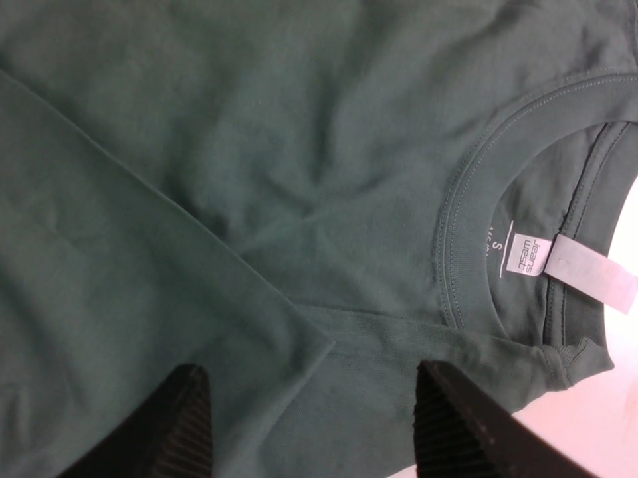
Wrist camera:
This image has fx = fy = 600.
The depth at the white label at <528, 255> is 32 cm.
Of the pale tag at <591, 276> and the spot at pixel <18, 149>, the more distant from the viewpoint is the pale tag at <591, 276>.
Given the spot at pixel <500, 309> and the spot at pixel <76, 61>, the farther one from the lens is the spot at pixel <500, 309>.
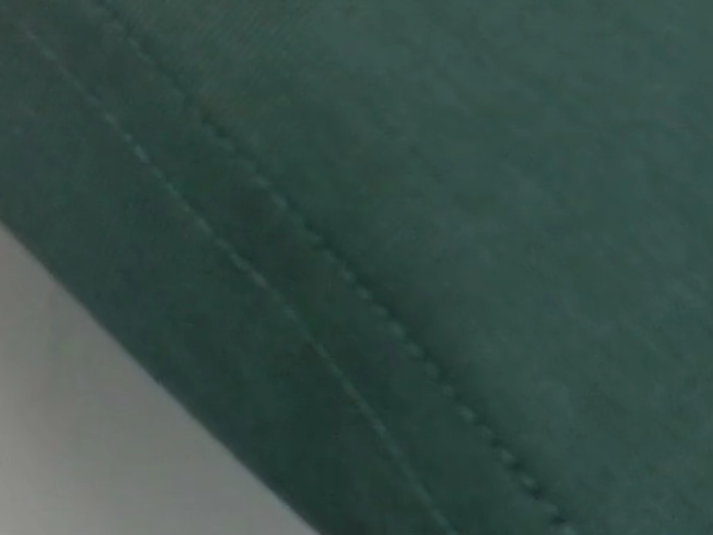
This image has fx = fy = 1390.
The depth at the spot at pixel <40, 477> is 17 cm.
Of the spot at pixel <552, 158> and the spot at pixel <169, 404>, the more distant from the viewpoint is the spot at pixel <169, 404>.
Given the spot at pixel <156, 507> and the spot at pixel <401, 8>, the farther one from the lens is the spot at pixel <156, 507>.
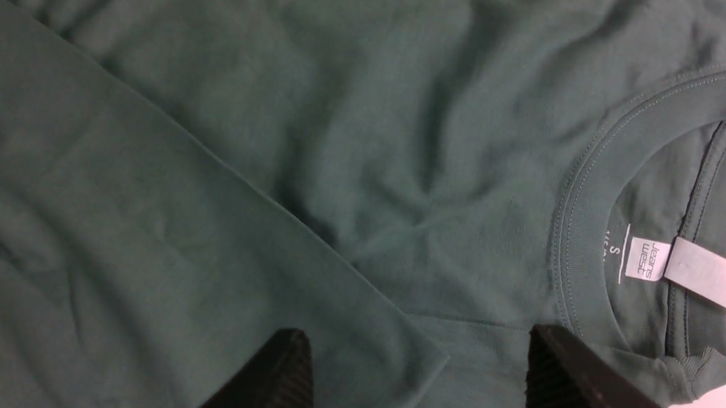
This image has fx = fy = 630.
The depth at the collar at <584, 175> is 31 cm.
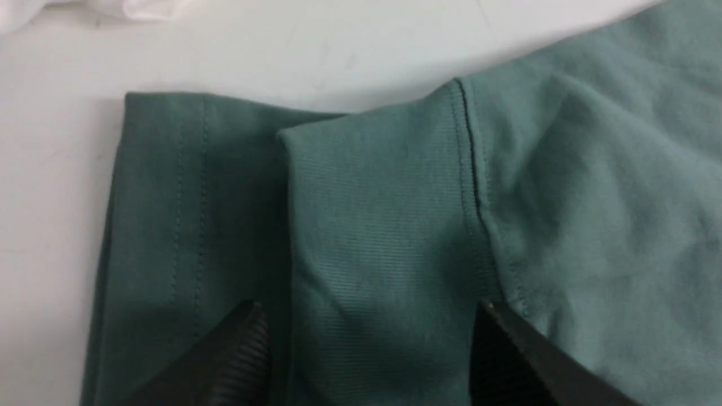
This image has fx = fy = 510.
The depth at the spot at pixel <239, 80> is 14 cm.
